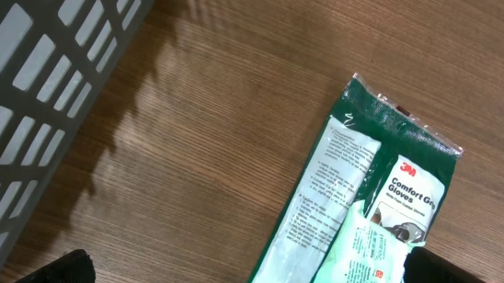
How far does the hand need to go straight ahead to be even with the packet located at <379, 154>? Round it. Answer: 17 cm or so.
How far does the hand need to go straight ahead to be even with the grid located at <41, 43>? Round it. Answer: 7 cm or so.
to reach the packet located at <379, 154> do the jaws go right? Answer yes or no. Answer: Yes
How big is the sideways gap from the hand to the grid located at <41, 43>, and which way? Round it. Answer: From here, 9 cm to the left.
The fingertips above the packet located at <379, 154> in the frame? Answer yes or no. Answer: No.
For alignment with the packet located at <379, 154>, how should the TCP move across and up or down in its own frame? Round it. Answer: Move the gripper 12 cm to the right and 4 cm down.
